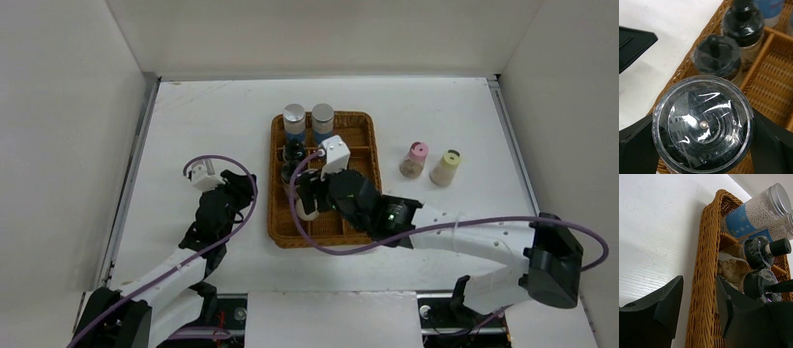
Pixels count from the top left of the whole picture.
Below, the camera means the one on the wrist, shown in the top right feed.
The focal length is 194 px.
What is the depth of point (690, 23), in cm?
41.5
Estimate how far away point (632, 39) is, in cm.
25.0
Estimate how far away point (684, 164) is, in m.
0.11
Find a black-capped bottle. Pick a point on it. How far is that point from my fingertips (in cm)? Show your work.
Where the fingertips would meet: pixel (705, 112), depth ≈ 14.9 cm
Black-capped bottle: pixel (717, 60), depth ≈ 24.2 cm
Ahead = object depth - fingertip depth = 24.2 - 14.9 = 9.3 cm
Right of the fingertips ≈ 1.2 cm
Down from the fingertips ≈ -5.4 cm
Straight-line distance = √(ahead² + right² + down²) = √(9.3² + 1.2² + (-5.4)²) = 10.8 cm
